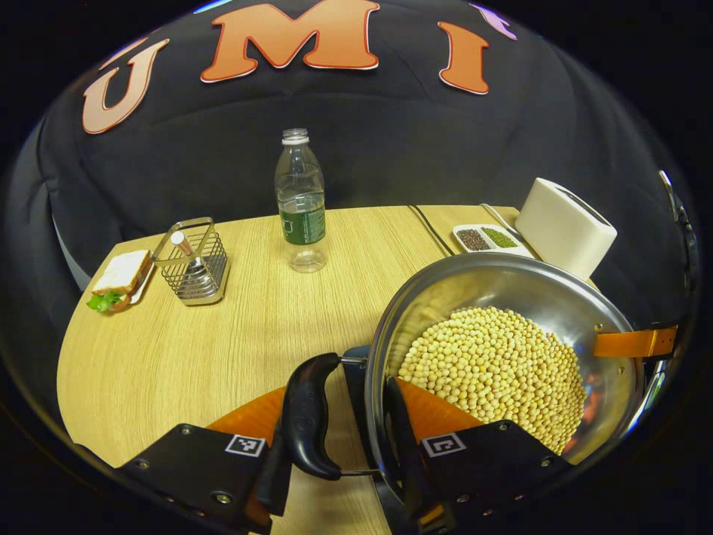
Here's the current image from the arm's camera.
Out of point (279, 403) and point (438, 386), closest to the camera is point (279, 403).
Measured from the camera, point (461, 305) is 8.0 inches away.
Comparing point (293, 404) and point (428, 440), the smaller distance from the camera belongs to point (428, 440).
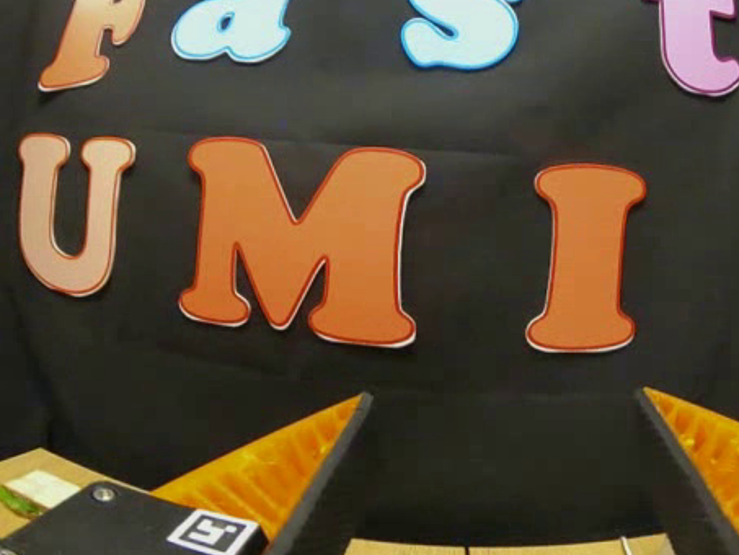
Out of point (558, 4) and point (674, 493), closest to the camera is point (674, 493).
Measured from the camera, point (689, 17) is 22.9 inches away.
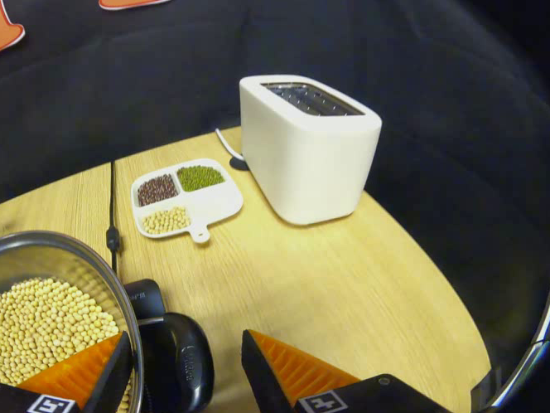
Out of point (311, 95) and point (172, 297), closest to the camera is point (172, 297).
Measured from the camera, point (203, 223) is 12.5 inches away.
